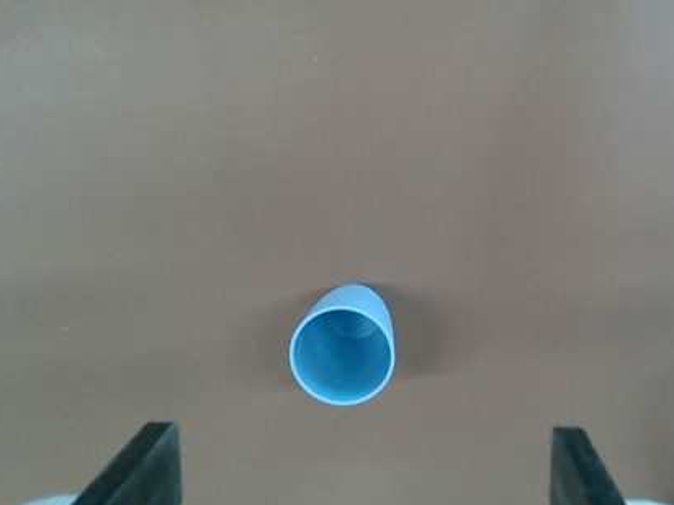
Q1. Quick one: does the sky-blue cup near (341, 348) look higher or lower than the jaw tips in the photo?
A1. In the photo, the sky-blue cup near (341, 348) appears higher than the jaw tips.

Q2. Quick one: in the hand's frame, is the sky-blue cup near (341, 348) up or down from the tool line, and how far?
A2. Go 10.3 cm down.

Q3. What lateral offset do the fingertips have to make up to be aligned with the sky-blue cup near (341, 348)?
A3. From here, 4.8 cm to the left.

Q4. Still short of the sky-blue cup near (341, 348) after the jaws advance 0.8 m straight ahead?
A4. nope

